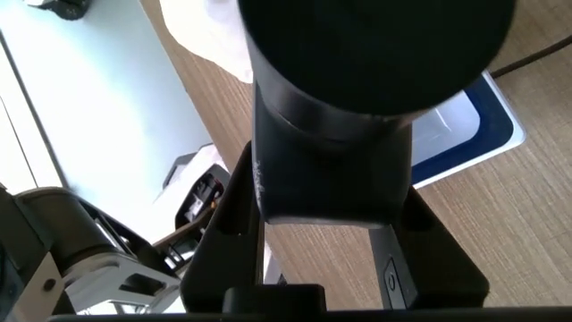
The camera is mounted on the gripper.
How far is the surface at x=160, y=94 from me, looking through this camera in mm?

1364

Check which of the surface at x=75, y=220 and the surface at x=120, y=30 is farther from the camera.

surface at x=120, y=30

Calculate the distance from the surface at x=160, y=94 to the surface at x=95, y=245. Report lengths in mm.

1073

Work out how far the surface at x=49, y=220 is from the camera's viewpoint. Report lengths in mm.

420

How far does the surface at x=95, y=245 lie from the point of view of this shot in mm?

431

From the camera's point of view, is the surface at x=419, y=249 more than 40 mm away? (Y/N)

Y.

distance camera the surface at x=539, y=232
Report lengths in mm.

199

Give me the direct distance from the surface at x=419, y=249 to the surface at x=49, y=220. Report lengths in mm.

512

